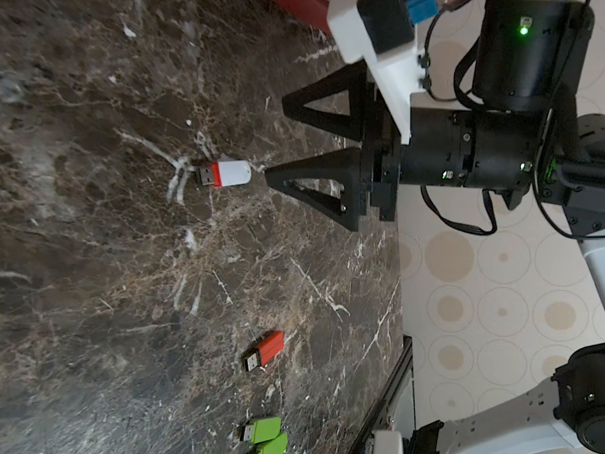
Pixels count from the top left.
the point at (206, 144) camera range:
31.5 centimetres.
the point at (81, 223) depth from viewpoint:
23.5 centimetres.
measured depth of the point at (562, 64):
23.4 centimetres.
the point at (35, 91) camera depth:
22.1 centimetres.
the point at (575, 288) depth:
65.3 centimetres.
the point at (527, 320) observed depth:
70.8 centimetres.
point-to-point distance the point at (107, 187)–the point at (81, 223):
2.5 centimetres.
